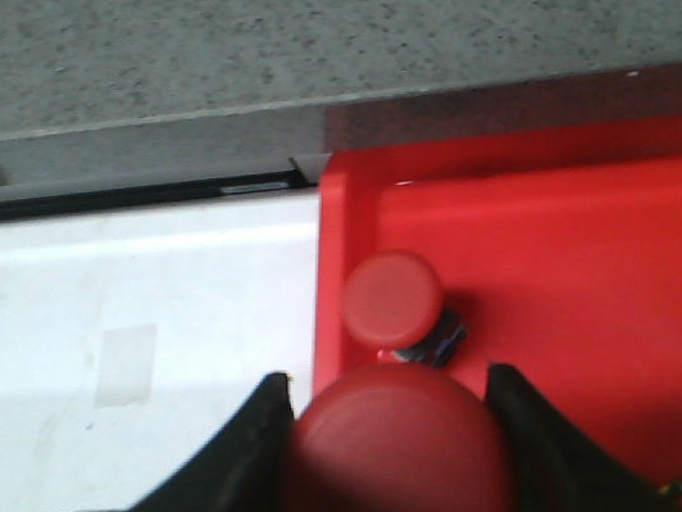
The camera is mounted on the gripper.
### One statement says the red tray @ (632, 280) is right of the image centre; another says it is left. Which should be rejected, the first or the second?
The second.

### Would turning the camera left reduce the error in centring the red tray @ (632, 280)?
No.

